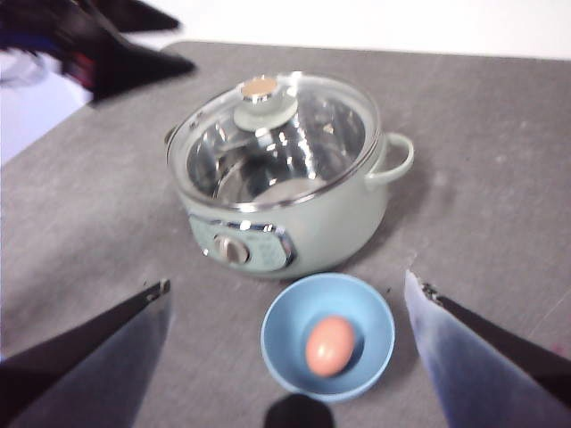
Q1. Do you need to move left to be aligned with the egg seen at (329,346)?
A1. nope

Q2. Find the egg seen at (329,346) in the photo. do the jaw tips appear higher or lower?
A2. higher

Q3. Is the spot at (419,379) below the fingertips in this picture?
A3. yep

